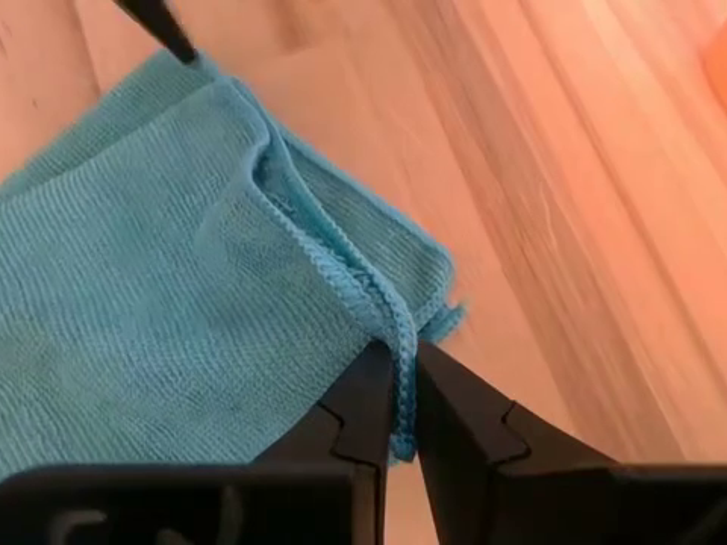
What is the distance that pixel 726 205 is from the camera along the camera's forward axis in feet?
0.567

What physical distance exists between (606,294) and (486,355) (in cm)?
4.6

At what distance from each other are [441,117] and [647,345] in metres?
0.106

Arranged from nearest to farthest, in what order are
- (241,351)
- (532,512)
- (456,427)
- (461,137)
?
1. (532,512)
2. (456,427)
3. (241,351)
4. (461,137)

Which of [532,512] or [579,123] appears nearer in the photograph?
[532,512]

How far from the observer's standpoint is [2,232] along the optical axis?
154mm

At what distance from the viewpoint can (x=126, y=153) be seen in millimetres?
162

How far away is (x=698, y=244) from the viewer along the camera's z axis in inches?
6.66

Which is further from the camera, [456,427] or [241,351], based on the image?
[241,351]

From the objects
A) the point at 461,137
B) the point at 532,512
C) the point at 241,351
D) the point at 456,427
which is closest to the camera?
the point at 532,512

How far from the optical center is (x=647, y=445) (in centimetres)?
15.3

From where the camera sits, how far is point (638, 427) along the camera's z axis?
0.155m

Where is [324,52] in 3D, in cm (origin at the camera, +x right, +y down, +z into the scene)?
(-1.5, -8.4, 18.8)

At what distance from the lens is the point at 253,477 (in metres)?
0.035

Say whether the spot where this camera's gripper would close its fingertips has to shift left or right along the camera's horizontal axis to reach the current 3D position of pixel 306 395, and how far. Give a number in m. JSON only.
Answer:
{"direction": "left", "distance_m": 0.026}

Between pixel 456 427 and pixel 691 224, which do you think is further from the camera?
pixel 691 224

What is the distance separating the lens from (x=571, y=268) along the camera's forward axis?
0.548 feet

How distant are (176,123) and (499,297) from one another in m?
0.122

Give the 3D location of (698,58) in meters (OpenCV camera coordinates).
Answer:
(0.129, -0.082, 0.188)

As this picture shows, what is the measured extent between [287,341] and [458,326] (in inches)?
2.22

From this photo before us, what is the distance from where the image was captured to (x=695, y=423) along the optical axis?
6.12 inches

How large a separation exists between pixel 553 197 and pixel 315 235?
3.43 inches

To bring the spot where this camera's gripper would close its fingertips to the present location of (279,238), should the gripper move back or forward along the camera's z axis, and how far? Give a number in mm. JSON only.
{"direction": "forward", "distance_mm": 37}

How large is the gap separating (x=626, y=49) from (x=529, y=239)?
8.9 cm

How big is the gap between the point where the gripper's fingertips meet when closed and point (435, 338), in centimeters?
4.7

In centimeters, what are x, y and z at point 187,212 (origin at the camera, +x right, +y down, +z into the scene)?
(-5.6, -1.9, 15.5)

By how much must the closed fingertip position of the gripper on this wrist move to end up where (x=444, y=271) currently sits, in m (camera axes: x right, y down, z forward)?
(0.015, -0.019, 0.042)
